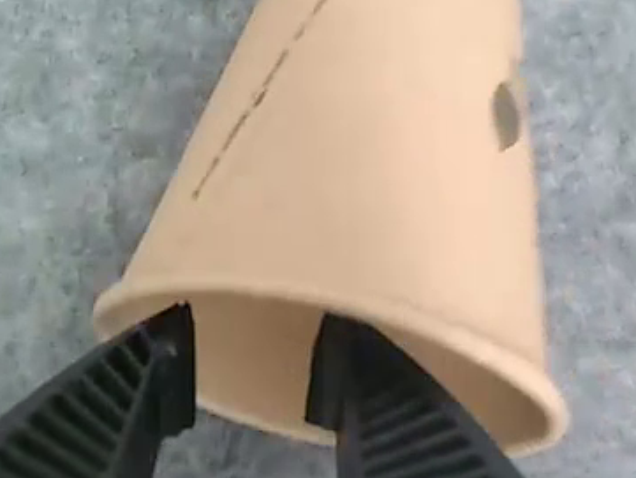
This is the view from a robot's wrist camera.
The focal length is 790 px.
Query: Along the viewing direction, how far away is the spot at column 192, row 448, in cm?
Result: Around 16 cm.
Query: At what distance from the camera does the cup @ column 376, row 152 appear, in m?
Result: 0.12 m from the camera.
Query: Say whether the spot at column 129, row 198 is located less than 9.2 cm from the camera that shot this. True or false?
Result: False.
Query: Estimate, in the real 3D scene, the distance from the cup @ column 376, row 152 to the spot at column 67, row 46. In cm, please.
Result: 10 cm or so.
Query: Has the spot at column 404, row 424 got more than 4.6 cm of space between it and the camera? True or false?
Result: True.
